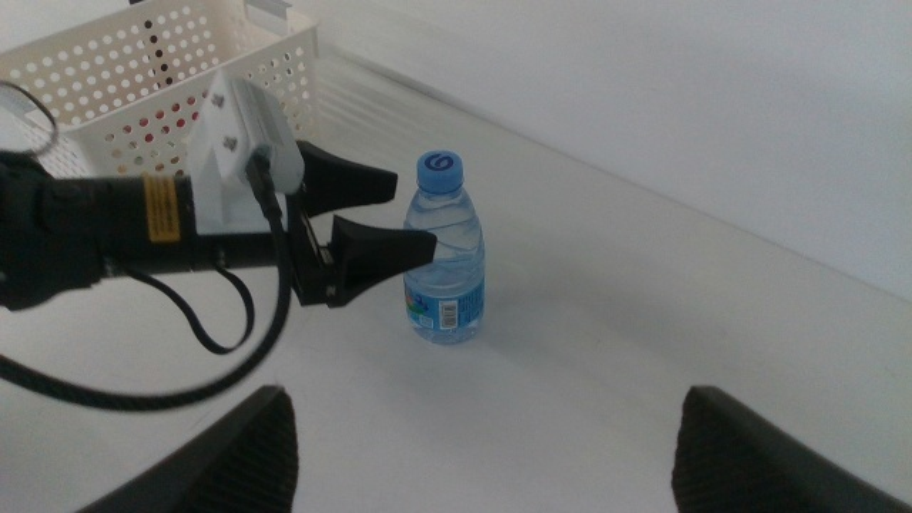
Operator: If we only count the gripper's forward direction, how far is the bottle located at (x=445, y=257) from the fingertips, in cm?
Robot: 31.9 cm
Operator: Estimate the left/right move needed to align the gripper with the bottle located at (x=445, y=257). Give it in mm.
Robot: left by 15 mm
